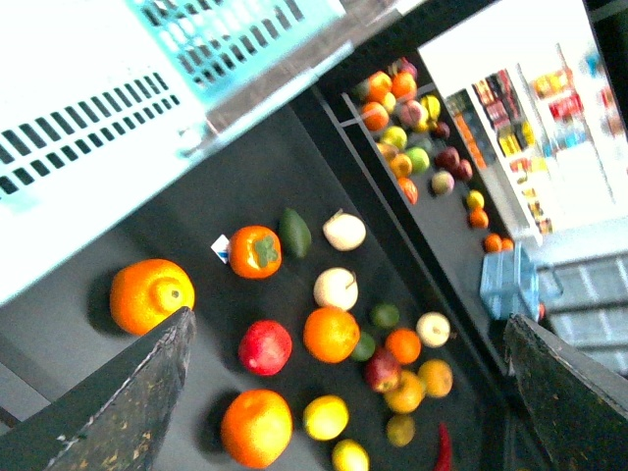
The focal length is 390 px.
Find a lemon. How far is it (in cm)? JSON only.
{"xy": [326, 414], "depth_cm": 63.2}
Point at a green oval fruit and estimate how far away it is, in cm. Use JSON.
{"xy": [295, 235], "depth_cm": 70.2}
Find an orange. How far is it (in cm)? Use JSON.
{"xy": [151, 288], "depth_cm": 43.1}
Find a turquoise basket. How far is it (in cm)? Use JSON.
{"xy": [221, 43], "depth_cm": 40.0}
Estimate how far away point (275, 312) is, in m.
0.662
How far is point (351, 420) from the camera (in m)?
0.744
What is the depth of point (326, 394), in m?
0.706
